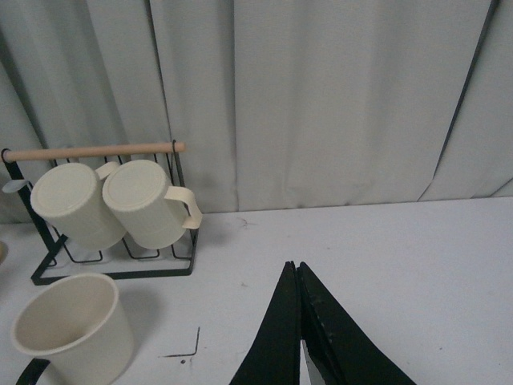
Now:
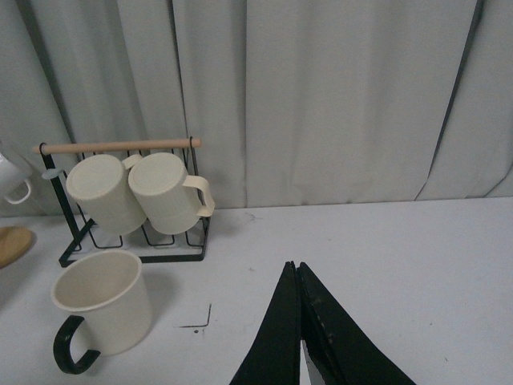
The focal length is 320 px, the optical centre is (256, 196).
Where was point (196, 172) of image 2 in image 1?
[181, 178]
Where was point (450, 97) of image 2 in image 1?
[461, 92]
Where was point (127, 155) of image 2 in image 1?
[104, 161]
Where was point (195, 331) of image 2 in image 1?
[182, 361]
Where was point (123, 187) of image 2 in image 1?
[96, 201]
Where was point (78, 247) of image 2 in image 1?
[53, 262]
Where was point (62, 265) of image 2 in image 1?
[36, 283]
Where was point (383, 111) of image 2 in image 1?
[387, 109]
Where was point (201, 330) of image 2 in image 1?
[188, 360]
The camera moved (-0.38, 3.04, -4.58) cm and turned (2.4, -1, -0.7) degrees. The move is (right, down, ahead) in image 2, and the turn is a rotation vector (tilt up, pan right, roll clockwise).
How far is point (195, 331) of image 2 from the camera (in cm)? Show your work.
Same point in image 1: (182, 361)
Lens distortion: small
Without the rotation = (182, 361) rotated by (-2.4, 1, 0.7) degrees = (184, 377)
Parallax in y = 377 − 331 = 46 px
Pixels from centre = 377 − 196 = 181 px
Depth = (focal length × move down − pixels from centre × move ahead) / parallax = (320 × 3.04 − 181 × (-4.58)) / 46 = (972.8 − (-828.98)) / 46 = 1801.78 / 46 = 39.2 cm
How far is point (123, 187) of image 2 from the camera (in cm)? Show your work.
Same point in image 1: (96, 201)
Lens distortion: small
Without the rotation = (96, 201) rotated by (-2.4, 1, 0.7) degrees = (103, 212)
Parallax in y = 212 − 187 = 25 px
Pixels from centre = 212 − 196 = 16 px
Depth = (focal length × move down − pixels from centre × move ahead) / parallax = (320 × 3.04 − 16 × (-4.58)) / 25 = (972.8 − (-73.28)) / 25 = 1046.08 / 25 = 41.8 cm
